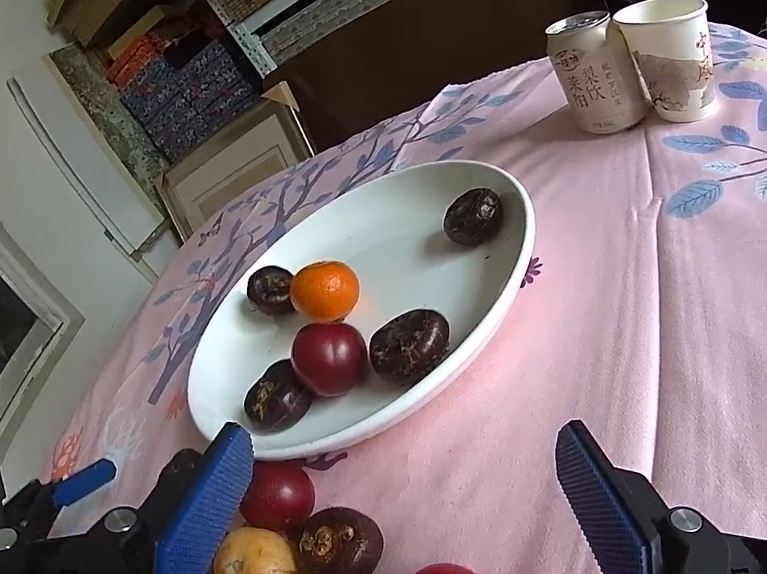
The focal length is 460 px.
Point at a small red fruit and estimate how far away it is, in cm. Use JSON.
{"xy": [330, 365], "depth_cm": 22.7}
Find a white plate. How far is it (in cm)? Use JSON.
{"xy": [384, 228], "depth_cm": 35.8}
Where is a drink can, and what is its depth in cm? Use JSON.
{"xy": [586, 45], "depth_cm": 26.6}
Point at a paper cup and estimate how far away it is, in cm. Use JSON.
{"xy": [668, 38], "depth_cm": 22.3}
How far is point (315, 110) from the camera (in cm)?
117.4
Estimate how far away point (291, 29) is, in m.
1.07
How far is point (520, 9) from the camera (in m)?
0.87
